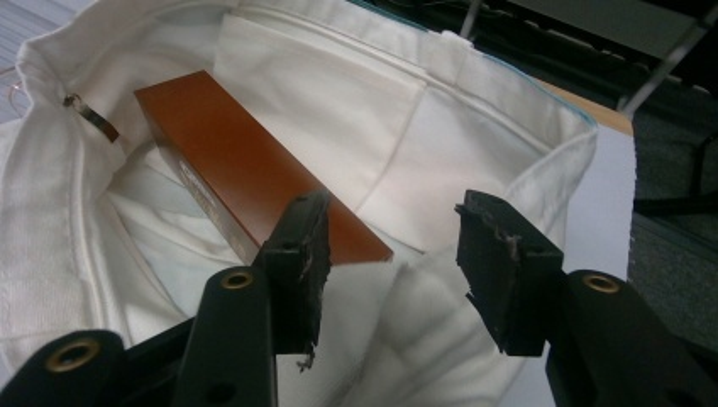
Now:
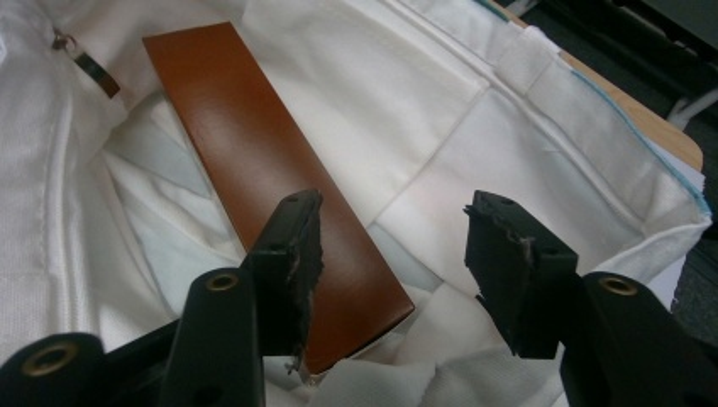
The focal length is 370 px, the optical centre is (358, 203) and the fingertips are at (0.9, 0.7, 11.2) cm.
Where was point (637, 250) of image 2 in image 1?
[547, 161]
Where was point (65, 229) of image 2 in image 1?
[88, 244]
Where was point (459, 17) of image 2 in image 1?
[390, 36]
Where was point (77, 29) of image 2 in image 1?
[81, 90]
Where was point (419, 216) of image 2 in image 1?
[392, 205]
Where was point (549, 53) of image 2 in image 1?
[463, 46]
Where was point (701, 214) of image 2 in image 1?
[591, 127]
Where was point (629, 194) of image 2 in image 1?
[544, 133]
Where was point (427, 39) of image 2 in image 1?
[368, 58]
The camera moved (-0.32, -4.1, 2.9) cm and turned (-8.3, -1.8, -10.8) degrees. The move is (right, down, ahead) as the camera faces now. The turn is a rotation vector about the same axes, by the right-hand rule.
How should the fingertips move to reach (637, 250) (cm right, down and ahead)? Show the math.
Match in image 1: (547, 161)
Lens distortion: small
With the camera's turn undone = (547, 161) rotated by (8.3, 1.8, 10.8) degrees = (576, 144)
Parallax in y = 144 - 250 = -106 px
Pixels from centre = 144 - 203 = -59 px
Depth = (focal length · move down - pixels from centre · move ahead) / parallax = (370 · (-4.1) - (-59) · 2.9) / (-106) = (-1517 - (-171.1)) / (-106) = -1345.9 / (-106) = 12.7 cm
Right of the camera = (x - centre x) · depth / focal length = (637 - 358) · 12.7 / 370 = 9.6 cm
Down from the camera = (y - centre y) · depth / focal length = (250 - 203) · 12.7 / 370 = 1.6 cm
Offset = (right, down, depth) - fingertips = (9.6, 1.6, 12.7) - (0.9, 0.7, 11.2) = (8.7, 0.9, 1.5) cm
If I closed now, would that point be between the fingertips? no
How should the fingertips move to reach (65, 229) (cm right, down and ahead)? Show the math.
Match in image 1: (88, 244)
Lens distortion: small
With the camera's turn undone = (88, 244) rotated by (8.3, 1.8, 10.8) degrees = (106, 141)
Parallax in y = 141 - 229 = -88 px
Pixels from centre = 141 - 203 = -62 px
Depth = (focal length · move down - pixels from centre · move ahead) / parallax = (370 · (-4.1) - (-62) · 2.9) / (-88) = (-1517 - (-179.8)) / (-88) = -1337.2 / (-88) = 15.2 cm
Right of the camera ≈ -12.2 cm
Down from the camera ≈ 1.1 cm
Offset = (right, down, depth) - fingertips = (-12.2, 1.1, 15.2) - (0.9, 0.7, 11.2) = (-13.1, 0.4, 4.0) cm
If I closed now, would that point be between the fingertips? no
